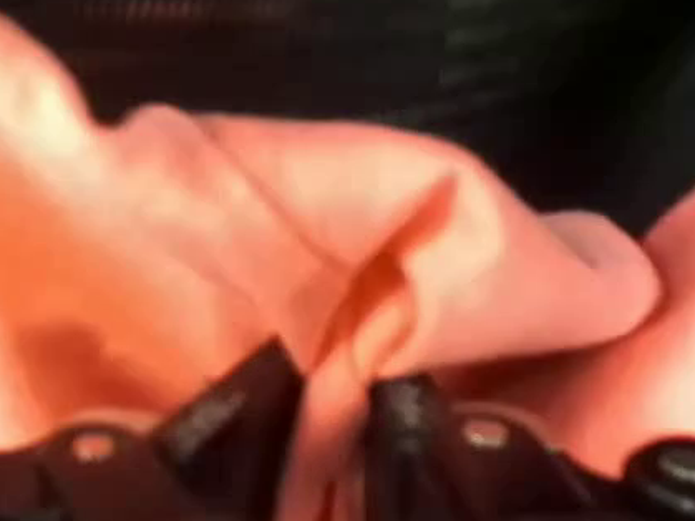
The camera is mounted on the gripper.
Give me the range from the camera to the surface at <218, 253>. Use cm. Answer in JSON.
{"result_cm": 15.9}
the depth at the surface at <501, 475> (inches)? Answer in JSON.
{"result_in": 5.0}
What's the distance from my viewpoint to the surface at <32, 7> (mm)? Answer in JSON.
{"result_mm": 176}
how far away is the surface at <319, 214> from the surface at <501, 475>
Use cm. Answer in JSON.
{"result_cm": 4.7}
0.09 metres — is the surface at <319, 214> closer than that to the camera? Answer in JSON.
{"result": false}
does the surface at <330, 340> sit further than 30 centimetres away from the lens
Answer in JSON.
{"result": false}
